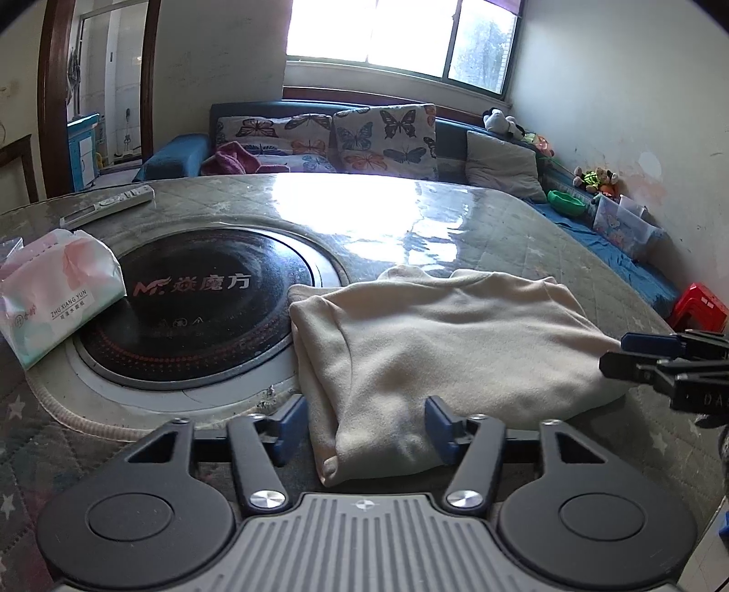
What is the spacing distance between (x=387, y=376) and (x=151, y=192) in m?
0.452

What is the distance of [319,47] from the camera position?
77.69 inches

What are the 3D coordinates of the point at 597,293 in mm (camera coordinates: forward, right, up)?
(382, 315, 38)

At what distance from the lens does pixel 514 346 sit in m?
0.236

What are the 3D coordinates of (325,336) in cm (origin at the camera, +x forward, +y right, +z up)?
(21.2, -2.5, -1.0)

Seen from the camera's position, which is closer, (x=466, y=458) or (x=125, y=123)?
(x=466, y=458)

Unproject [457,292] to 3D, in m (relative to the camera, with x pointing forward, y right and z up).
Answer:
(0.277, 0.077, 0.024)

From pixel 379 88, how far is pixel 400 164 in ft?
3.397

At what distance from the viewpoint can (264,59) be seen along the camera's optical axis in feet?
4.634

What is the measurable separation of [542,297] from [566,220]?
1847mm

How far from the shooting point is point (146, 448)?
7.2cm

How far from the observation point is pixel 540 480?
2.38 inches

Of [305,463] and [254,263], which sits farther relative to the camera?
[254,263]

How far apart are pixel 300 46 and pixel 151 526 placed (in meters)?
2.902

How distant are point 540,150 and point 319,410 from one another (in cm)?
270.2

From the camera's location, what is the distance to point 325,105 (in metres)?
1.612

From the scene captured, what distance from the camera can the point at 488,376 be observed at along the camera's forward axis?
0.665 feet

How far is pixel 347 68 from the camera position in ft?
6.669

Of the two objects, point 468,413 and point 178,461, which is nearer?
point 178,461

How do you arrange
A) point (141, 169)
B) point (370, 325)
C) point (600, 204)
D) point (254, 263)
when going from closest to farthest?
point (370, 325) → point (254, 263) → point (141, 169) → point (600, 204)

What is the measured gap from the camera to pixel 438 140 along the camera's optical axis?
1.863 m

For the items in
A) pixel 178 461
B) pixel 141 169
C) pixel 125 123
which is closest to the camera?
pixel 178 461

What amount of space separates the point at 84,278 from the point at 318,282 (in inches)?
8.26
